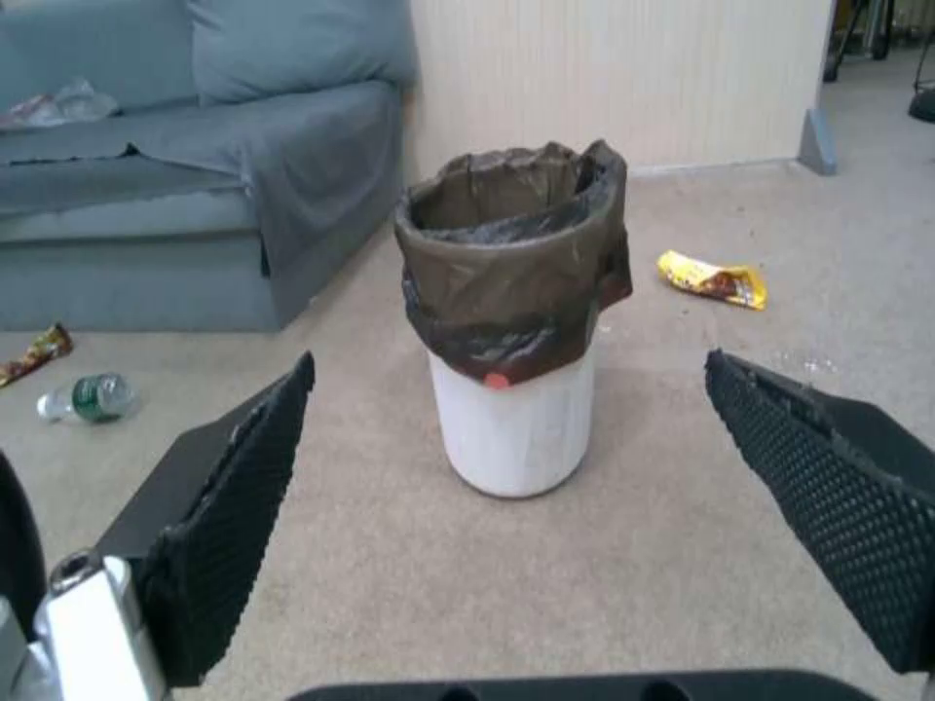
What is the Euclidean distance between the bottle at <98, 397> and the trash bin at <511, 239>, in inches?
About 30.2 in.
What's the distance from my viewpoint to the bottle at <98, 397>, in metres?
The bottle at <98, 397> sits about 0.806 m away.
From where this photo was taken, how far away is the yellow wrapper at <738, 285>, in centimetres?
86.9 cm, roughly.
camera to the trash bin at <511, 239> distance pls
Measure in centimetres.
The camera is 44.8 cm from the trash bin at <511, 239>.
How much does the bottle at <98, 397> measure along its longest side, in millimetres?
My estimate is 181 mm.
